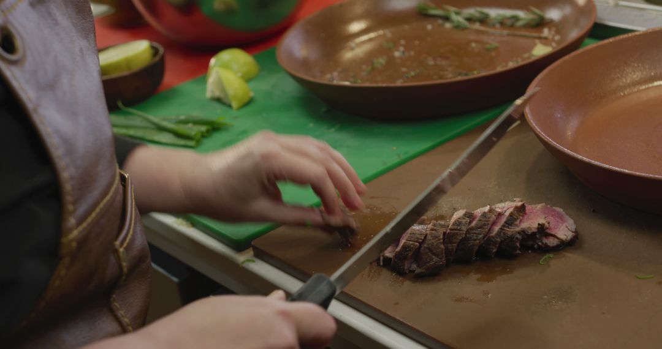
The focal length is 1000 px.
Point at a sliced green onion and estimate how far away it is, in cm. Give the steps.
Pixel: (155, 136)
Edges: (113, 129), (198, 143)
Size in the image = sqrt((198 - 113)^2 + (143 - 129)^2) = 86 px
True size: about 8.7 cm
Distance = focal length * true size / size in the image = 1000 * 8.7 / 86 = 101.2 cm
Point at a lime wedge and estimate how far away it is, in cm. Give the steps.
Pixel: (125, 57)
Edges: (100, 64), (151, 49)
Size in the image = sqrt((151 - 100)^2 + (64 - 49)^2) = 53 px
True size: about 5.8 cm
Distance = focal length * true size / size in the image = 1000 * 5.8 / 53 = 109.4 cm
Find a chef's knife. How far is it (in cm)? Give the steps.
Pixel: (412, 213)
Edges: (291, 300), (537, 90)
Size in the image = sqrt((537 - 291)^2 + (300 - 90)^2) = 323 px
True size: about 23.2 cm
Distance = focal length * true size / size in the image = 1000 * 23.2 / 323 = 71.8 cm
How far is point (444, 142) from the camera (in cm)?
89.4
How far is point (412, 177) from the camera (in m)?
0.842
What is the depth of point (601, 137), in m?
0.806
